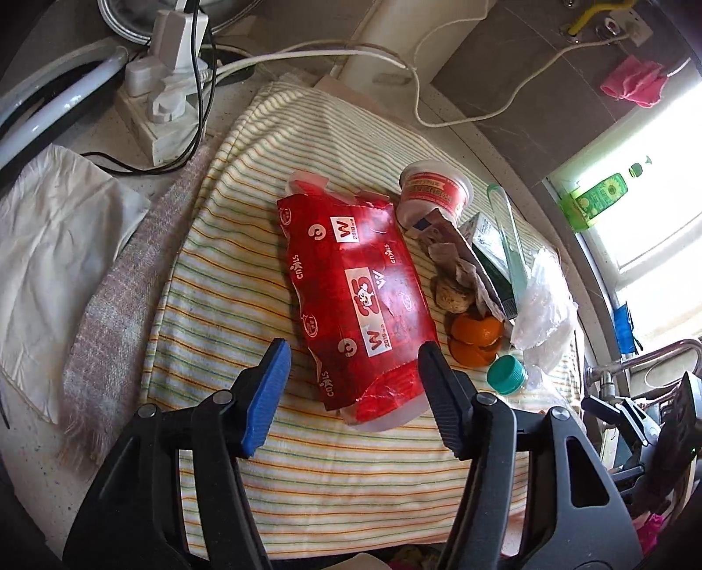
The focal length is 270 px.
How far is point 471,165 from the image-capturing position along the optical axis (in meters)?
0.468

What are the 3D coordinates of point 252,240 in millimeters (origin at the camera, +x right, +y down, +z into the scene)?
(-68, -26, 172)

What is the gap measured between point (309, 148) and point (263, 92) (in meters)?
0.106

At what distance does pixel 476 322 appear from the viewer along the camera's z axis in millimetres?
204

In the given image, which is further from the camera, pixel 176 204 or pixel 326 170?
pixel 326 170

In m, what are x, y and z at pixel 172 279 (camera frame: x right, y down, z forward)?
(-0.107, 0.000, 0.135)

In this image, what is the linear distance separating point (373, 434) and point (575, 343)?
0.463 meters

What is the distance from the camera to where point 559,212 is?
46.1 centimetres

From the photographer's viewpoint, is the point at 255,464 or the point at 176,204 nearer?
the point at 255,464

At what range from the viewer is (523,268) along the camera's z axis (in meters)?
0.238

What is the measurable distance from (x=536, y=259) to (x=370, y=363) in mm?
154

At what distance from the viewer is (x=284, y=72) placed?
11.04 inches

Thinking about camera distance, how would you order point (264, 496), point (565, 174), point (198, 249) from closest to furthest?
point (264, 496) < point (198, 249) < point (565, 174)

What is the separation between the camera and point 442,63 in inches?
16.31

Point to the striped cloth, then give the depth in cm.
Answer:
(228,281), 15.5 cm

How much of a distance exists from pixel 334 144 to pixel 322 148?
19mm

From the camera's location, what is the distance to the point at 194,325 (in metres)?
0.135

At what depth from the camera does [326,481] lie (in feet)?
0.435
